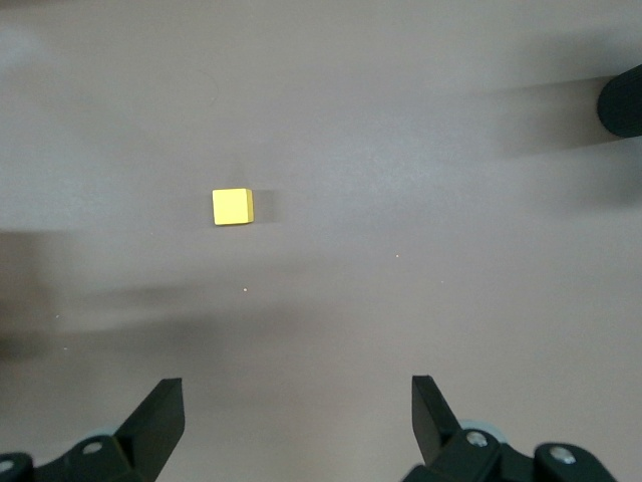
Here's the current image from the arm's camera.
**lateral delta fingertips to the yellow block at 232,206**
left by 0.116 metres

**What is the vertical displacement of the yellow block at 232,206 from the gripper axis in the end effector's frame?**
up by 0.065 metres

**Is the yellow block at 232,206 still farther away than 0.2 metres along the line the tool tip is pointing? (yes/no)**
yes

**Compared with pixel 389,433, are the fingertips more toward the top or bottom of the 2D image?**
top

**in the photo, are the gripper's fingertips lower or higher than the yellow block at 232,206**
lower

